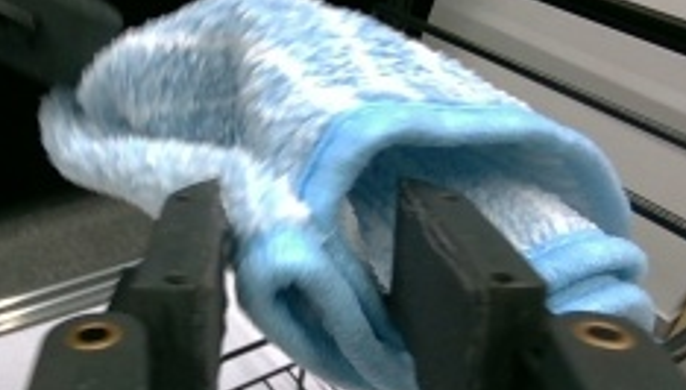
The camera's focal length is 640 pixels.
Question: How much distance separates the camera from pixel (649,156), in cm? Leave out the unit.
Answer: 138.0

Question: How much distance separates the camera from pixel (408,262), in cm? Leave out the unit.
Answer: 9.5

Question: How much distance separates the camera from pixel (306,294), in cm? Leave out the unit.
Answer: 11.8

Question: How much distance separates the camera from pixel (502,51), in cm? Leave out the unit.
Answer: 158.2

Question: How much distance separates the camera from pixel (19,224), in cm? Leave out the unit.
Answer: 144.4

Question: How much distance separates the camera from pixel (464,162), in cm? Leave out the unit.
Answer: 11.6

